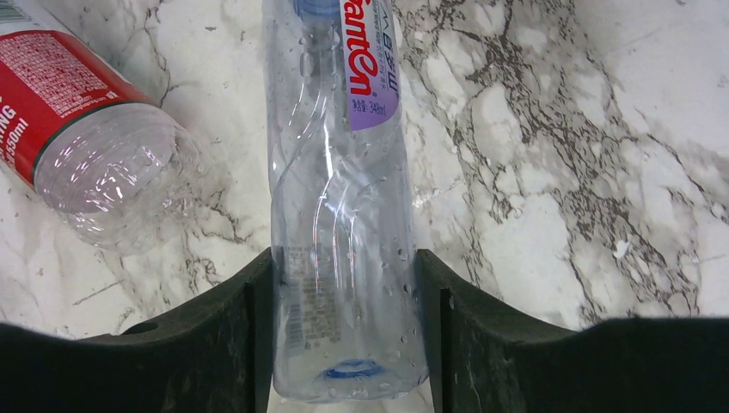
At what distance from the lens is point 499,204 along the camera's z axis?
0.600ft

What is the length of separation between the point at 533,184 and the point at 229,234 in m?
0.16

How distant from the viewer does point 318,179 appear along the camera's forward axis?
0.398 feet

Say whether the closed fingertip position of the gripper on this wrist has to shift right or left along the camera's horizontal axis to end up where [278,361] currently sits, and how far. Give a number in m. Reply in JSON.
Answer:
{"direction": "left", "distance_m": 0.020}

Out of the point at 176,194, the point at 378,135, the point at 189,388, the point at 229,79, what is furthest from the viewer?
the point at 229,79

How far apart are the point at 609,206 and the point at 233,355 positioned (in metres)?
0.18

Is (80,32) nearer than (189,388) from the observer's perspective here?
No

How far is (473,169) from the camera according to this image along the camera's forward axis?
0.19m

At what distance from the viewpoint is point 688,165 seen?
0.18 metres

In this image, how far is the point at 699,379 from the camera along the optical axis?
3.1 cm

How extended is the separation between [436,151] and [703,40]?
14.0cm

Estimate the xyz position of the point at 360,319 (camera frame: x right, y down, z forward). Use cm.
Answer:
(-0.2, 3.4, 11.3)

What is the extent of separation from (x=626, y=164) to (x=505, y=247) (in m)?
0.07

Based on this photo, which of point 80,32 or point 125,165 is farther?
point 80,32

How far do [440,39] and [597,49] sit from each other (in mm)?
78

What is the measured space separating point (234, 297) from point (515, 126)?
0.508 feet

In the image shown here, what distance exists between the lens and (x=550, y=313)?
176 mm

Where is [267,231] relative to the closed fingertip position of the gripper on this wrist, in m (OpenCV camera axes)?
(-0.045, -0.007, 0.044)

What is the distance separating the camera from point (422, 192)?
0.19m

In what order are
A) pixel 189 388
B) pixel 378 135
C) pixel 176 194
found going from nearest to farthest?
1. pixel 189 388
2. pixel 378 135
3. pixel 176 194

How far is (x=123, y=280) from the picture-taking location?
0.20 m

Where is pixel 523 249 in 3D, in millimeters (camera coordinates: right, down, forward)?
(76, 20, 180)

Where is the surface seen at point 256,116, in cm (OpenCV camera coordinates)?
(-5.9, -5.0, 19.9)

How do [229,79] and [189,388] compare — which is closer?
[189,388]

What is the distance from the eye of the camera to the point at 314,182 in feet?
0.40

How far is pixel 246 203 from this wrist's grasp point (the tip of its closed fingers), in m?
0.08

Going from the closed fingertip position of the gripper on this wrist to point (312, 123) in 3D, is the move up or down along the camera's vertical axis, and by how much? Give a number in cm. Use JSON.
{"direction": "up", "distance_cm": 4.7}
